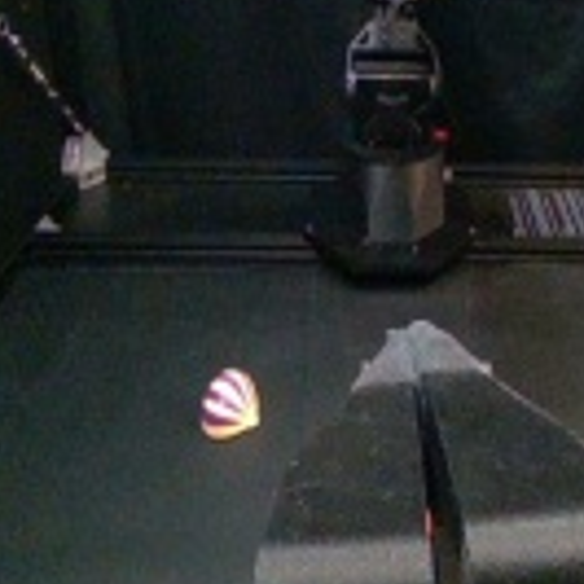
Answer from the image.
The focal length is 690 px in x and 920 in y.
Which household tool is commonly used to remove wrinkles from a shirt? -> A clothes iron
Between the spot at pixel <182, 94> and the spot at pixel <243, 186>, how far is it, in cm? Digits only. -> 14.7
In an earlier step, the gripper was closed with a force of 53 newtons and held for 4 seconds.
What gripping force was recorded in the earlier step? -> 53 newtons
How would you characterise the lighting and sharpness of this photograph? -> The photograph is dimly lit and rather blurry.
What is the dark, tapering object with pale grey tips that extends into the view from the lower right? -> It is the robot's gripper.
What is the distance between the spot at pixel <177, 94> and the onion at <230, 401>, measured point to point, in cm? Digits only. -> 53.5
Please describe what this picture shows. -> A small, rounded item with purple and white stripes lies on a dark surface near a gripper, with a black and silver mechanical device standing behind.
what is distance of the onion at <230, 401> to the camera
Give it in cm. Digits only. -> 68.4
